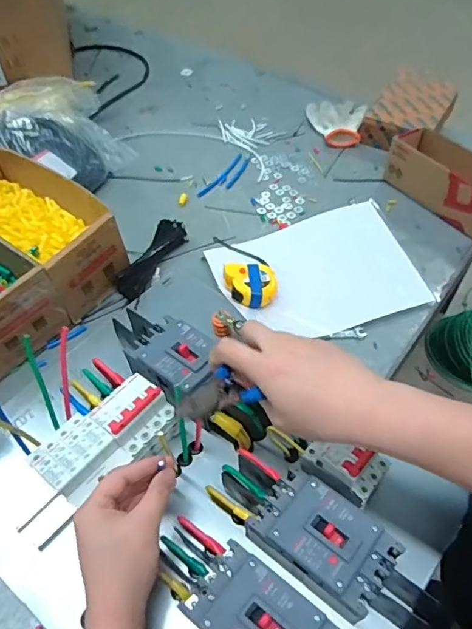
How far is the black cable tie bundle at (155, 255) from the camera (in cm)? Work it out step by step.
Edges: (180, 222), (120, 295)
Physical size ~ 14.8 cm
Size in pixels = sqrt((180 - 120)**2 + (295 - 222)**2) = 94 px
Focal length ~ 480 px
Depth = focal length * physical size / size in pixels = 480 * 14.8 / 94 = 75.6 cm
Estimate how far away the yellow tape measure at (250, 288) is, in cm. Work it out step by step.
Edges: (224, 285), (277, 285)
Physical size ~ 7.7 cm
Size in pixels = 277 - 224 = 53 px
Depth = focal length * physical size / size in pixels = 480 * 7.7 / 53 = 69.7 cm
